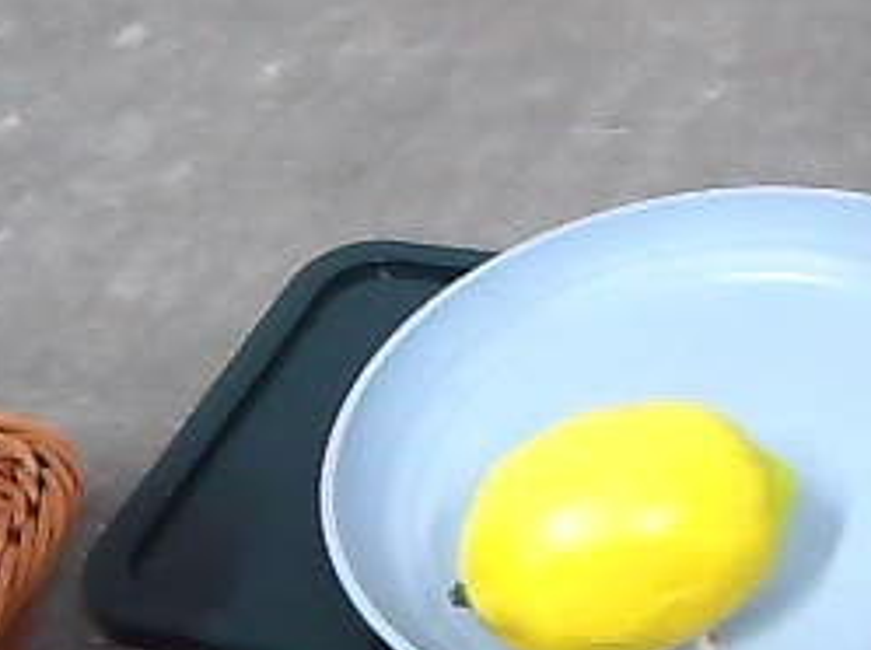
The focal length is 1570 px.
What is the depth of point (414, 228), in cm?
52.9
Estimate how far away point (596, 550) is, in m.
0.336
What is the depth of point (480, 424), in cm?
42.7
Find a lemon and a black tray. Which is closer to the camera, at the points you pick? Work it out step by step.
Lemon: pixel (627, 525), depth ≈ 33.7 cm
Black tray: pixel (208, 567), depth ≈ 41.7 cm
Comparison: 33.7 < 41.7
Answer: lemon
